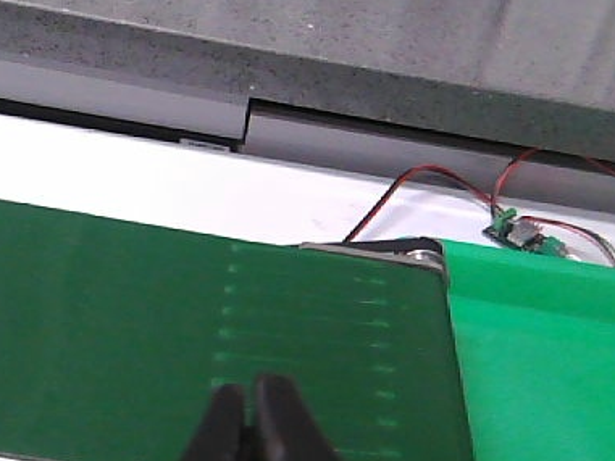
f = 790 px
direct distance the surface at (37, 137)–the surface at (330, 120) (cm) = 21
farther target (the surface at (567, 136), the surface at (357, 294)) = surface at (567, 136)
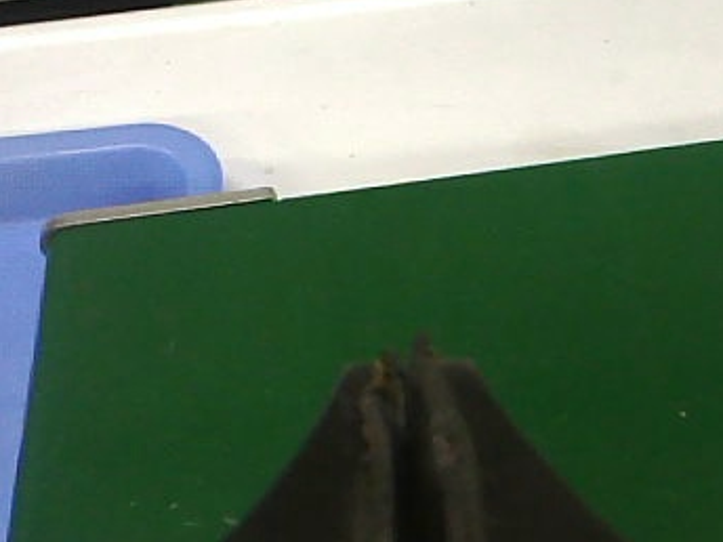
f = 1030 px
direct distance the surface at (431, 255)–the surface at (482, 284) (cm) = 2
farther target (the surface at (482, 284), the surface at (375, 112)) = surface at (375, 112)
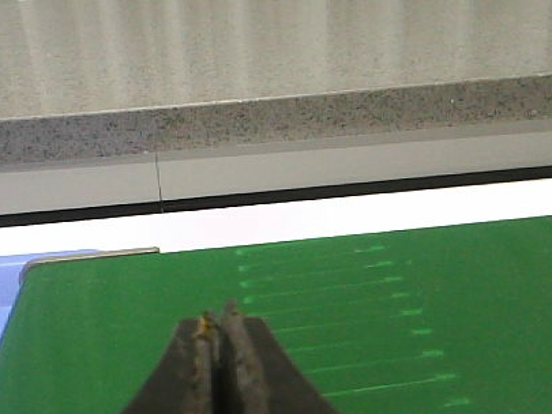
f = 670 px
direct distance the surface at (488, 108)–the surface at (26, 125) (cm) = 37
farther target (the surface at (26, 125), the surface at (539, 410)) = surface at (26, 125)
